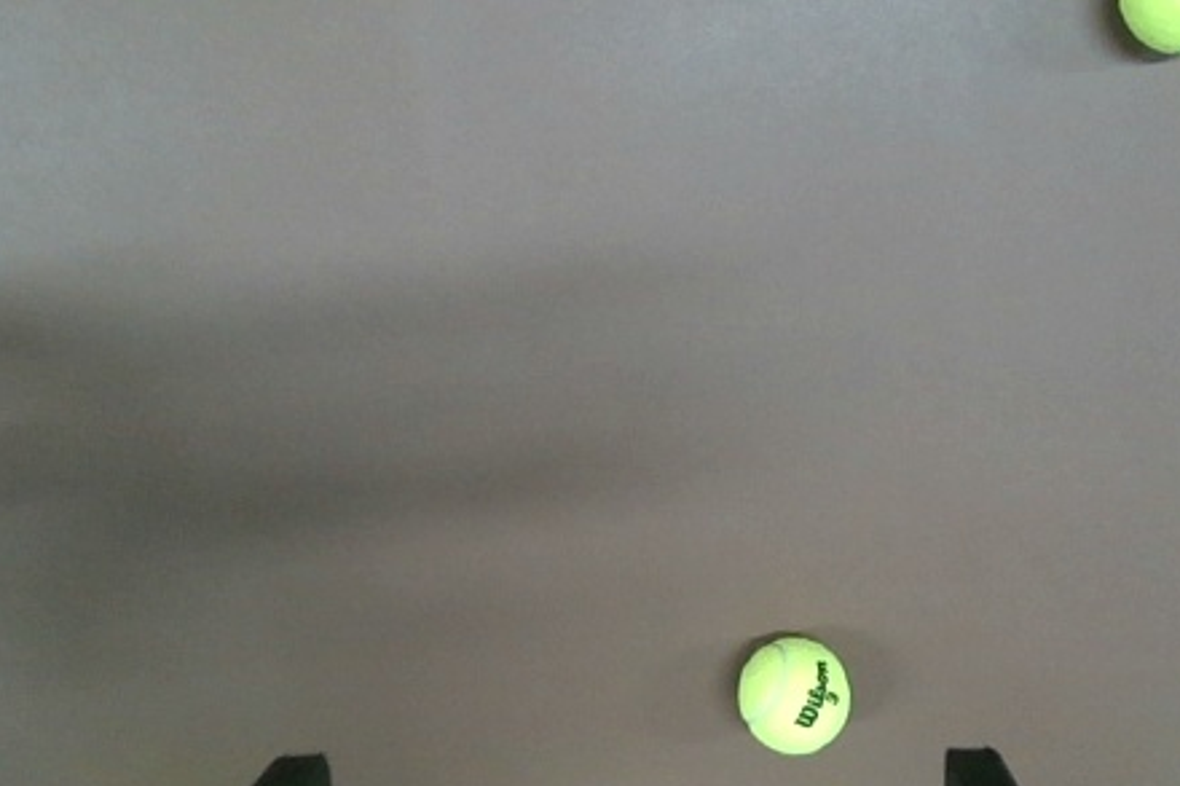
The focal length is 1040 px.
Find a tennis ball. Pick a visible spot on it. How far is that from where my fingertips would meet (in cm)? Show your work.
Where the fingertips would meet: pixel (640, 765), depth ≈ 16.4 cm
Tennis ball: pixel (795, 696), depth ≈ 61.7 cm
Forward = object depth − fingertip depth = 61.7 − 16.4 = 45.3 cm
Right of the fingertips ≈ 6.2 cm
Down from the fingertips ≈ 12.4 cm
Straight-line distance = √(forward² + right² + down²) = √(45.3² + 6.2² + 12.4²) = 47.4 cm
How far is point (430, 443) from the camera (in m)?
0.617
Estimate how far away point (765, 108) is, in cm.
57.1
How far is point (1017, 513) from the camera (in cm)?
63.8
